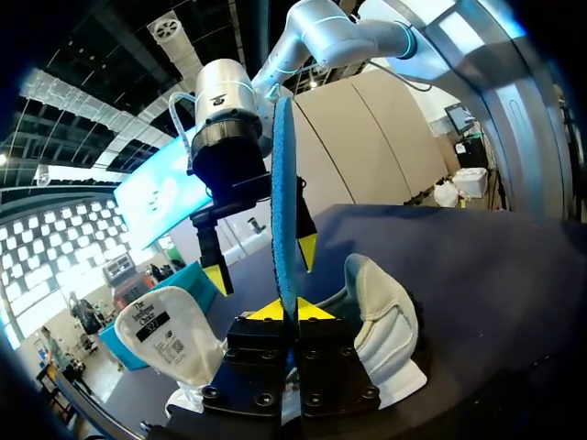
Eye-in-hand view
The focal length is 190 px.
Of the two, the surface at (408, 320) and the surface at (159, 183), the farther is the surface at (159, 183).
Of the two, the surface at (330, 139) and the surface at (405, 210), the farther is the surface at (330, 139).
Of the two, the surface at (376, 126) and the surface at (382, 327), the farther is the surface at (376, 126).
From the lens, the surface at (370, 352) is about 0.094 meters away.
